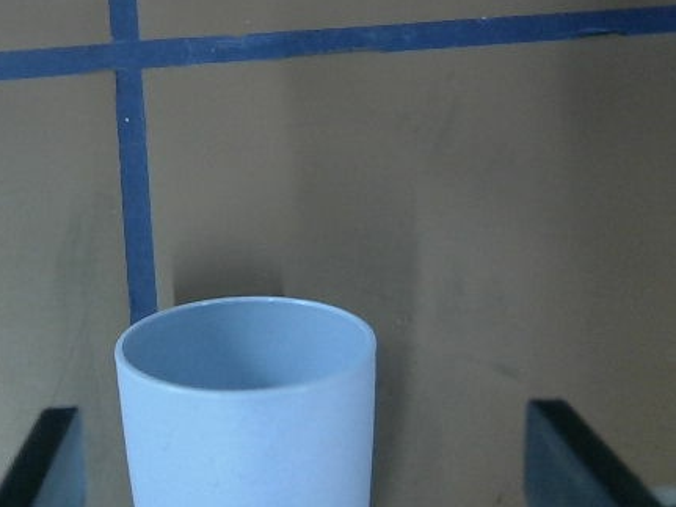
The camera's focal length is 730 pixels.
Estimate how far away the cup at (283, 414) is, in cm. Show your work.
True size ~ 6.7 cm
Opposite edges: (123, 414), (372, 414)
Apparent size = 372 - 123 = 249 px
Depth = focal length * true size / apparent size = 730 * 6.7 / 249 = 19.6 cm
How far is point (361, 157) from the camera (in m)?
0.253
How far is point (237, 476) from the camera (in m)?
0.181
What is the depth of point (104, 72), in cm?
24.8
